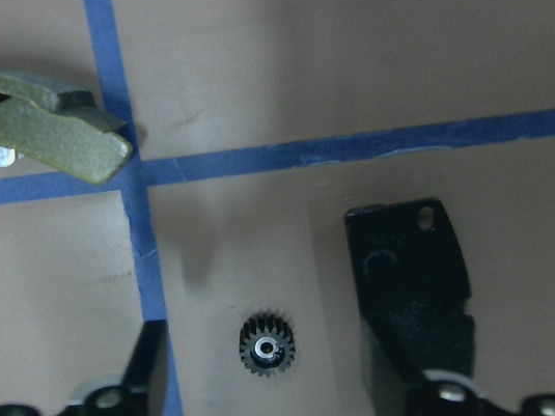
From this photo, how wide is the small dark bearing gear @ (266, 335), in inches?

Close to 0.8 inches.

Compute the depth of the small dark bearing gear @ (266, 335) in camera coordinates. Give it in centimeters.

Roughly 18.7 centimeters from the viewpoint.

